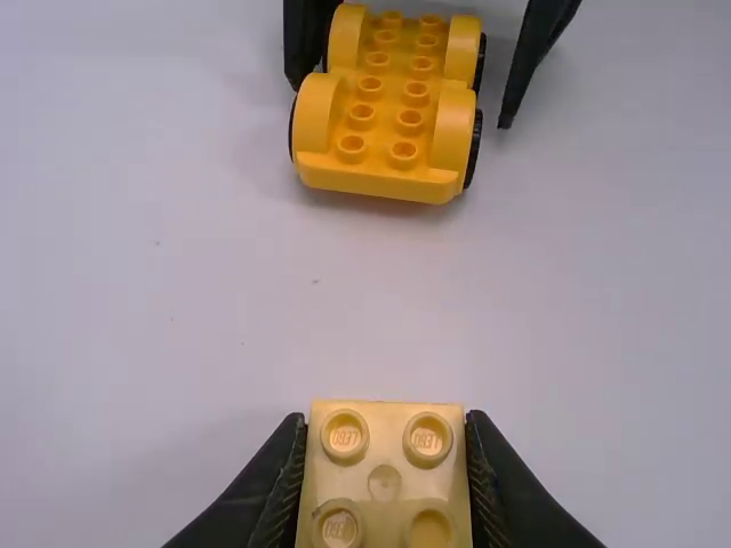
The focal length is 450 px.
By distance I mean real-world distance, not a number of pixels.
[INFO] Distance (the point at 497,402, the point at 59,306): 12.8 centimeters
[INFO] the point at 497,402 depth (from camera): 11.7 centimeters
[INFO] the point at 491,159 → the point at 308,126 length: 7.2 centimeters
